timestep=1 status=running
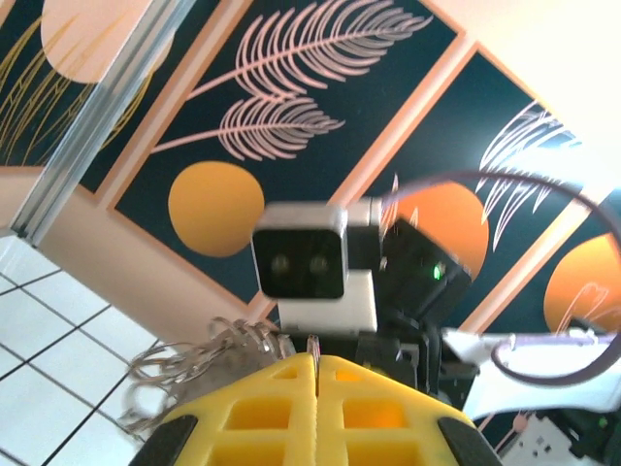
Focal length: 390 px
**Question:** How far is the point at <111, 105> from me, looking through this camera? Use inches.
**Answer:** 25.9 inches

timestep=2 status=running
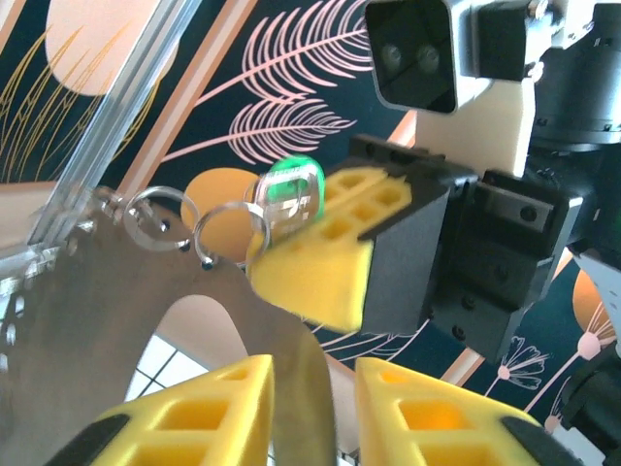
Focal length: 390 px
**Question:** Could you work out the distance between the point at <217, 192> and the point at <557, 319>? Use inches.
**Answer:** 26.4 inches

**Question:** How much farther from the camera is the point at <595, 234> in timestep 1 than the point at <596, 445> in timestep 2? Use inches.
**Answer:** 13.3 inches

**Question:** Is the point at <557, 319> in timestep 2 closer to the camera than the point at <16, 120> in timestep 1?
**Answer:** No

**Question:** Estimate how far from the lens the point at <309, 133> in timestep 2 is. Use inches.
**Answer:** 26.2 inches

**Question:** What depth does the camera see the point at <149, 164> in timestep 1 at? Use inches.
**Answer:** 27.4 inches

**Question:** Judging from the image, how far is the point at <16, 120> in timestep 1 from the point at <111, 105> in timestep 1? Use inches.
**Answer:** 6.1 inches

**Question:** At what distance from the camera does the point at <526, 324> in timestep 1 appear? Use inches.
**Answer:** 29.2 inches

